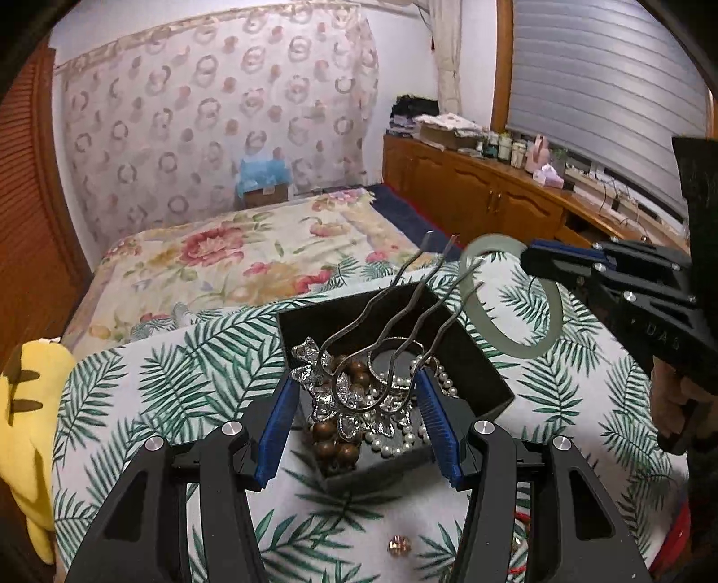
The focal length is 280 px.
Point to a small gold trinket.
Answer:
(399, 546)

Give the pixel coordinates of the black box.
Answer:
(487,370)

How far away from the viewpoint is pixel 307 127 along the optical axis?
164.4 cm

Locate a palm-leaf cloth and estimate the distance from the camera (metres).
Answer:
(179, 381), 0.207 metres

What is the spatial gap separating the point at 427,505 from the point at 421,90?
2483 mm

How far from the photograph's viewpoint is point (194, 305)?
2.250ft

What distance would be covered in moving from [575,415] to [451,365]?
145mm

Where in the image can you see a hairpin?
(359,395)

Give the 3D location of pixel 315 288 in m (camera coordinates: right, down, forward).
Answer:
(-0.119, -0.046, 0.752)

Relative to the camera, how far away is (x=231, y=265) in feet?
2.792

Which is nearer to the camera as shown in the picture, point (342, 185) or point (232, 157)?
point (232, 157)

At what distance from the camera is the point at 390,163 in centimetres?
199.1

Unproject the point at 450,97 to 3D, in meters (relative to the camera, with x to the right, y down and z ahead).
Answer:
(0.670, -1.521, 1.521)

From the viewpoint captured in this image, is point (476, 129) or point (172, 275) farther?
point (476, 129)

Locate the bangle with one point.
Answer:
[511,301]

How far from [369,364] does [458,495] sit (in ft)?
0.403

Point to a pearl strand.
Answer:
(386, 450)

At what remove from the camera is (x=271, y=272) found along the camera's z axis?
81.4 cm

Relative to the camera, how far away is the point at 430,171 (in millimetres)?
1637

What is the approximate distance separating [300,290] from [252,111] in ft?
5.035

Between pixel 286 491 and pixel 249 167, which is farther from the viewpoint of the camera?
pixel 249 167

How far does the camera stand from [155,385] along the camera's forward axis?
20.0 cm

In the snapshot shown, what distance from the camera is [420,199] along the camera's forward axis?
6.016ft
